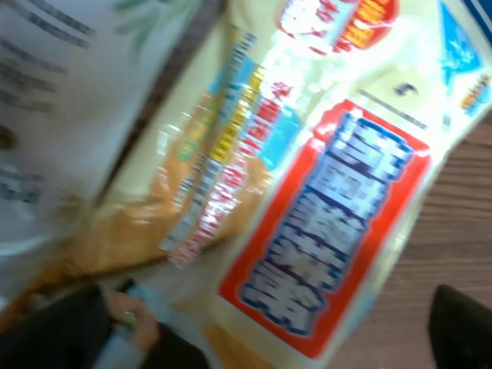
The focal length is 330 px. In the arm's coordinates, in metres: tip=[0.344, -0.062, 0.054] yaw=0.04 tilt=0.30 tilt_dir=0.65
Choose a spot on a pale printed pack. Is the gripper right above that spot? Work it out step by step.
Pale printed pack: at (16, 123)
Going straight down, the gripper lands at: (243, 260)
Offset right in the image ≈ -0.061 m
Offset up in the image ≈ 0.049 m
Image right, in the arm's axes = (cos(yaw), sin(yaw)) = (cos(0.04), sin(0.04)) = (0.999, 0.040)
Image up, in the arm's axes = (-sin(yaw), cos(yaw)) = (-0.040, 0.999)
Move = offset right × image right + offset up × image up = -0.061 × (0.999, 0.040) + 0.049 × (-0.040, 0.999) = (-0.063, 0.047) m
New position = tip + move = (0.344, -0.062) + (-0.063, 0.047) = (0.281, -0.015) m
Length of the move = √((-0.063)² + 0.047²) = 0.079 m
Lined up (within 0.02 m)? 0.079 ≥ 0.02, so no
